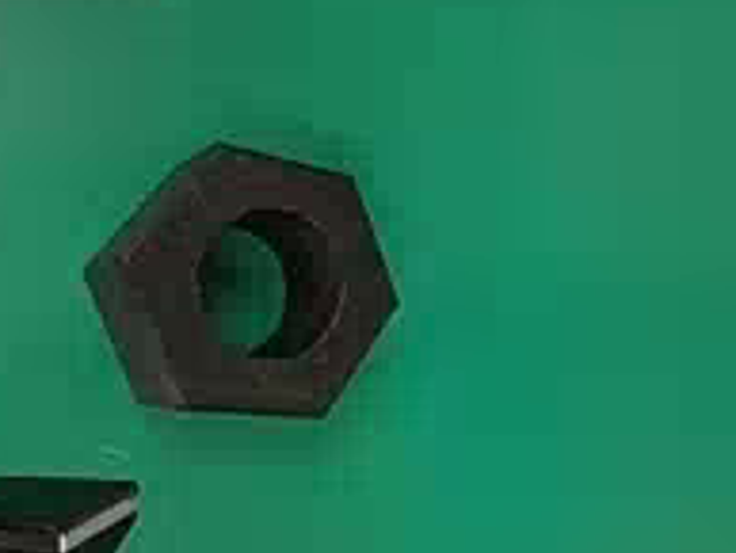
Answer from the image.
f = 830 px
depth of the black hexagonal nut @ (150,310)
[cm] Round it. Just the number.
27
